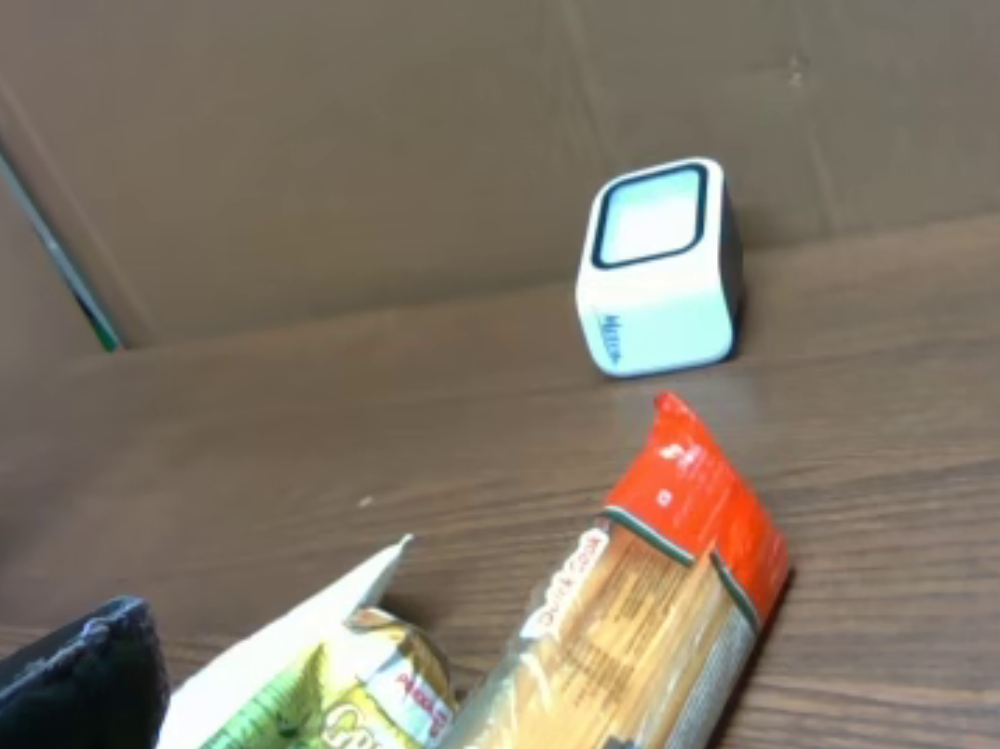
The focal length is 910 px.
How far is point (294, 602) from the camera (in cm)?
46.0
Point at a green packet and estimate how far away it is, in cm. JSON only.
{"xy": [303, 728], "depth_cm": 31.4}
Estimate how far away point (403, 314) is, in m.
0.80
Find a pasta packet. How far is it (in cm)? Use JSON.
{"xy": [574, 744], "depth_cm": 26.6}
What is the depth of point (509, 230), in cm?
75.1
